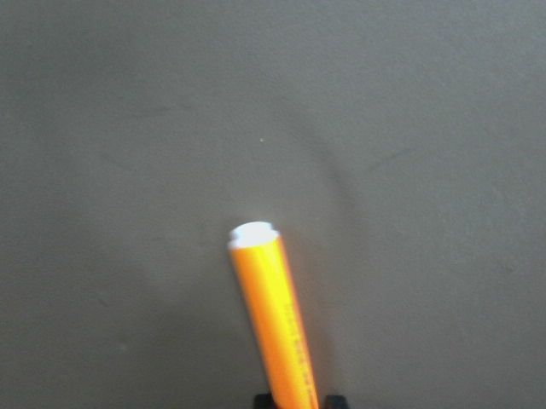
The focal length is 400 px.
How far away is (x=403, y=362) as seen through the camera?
151mm

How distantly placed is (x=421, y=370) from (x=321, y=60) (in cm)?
12.1

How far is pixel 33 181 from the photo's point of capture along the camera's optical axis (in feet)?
0.471

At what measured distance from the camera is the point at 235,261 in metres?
0.137

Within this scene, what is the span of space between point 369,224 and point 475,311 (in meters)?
0.052

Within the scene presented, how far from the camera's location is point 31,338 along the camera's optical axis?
149 millimetres

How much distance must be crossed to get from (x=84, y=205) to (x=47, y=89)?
0.141ft

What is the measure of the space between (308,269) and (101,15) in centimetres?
11.6

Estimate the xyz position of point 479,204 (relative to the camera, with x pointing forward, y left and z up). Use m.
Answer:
(0.145, -0.075, 0.001)

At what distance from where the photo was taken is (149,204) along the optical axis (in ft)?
0.474

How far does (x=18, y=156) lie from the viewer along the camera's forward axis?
0.143 metres

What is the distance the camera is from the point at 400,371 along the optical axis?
5.94 inches

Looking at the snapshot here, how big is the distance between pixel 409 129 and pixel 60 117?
4.92 inches

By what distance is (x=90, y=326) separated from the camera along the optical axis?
14.9cm

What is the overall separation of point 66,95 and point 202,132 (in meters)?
0.050

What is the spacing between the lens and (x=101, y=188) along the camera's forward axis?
0.144m

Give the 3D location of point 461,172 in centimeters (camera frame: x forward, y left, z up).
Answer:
(14.4, -6.8, 1.2)

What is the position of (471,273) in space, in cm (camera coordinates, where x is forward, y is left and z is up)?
(14.8, -7.4, -2.5)
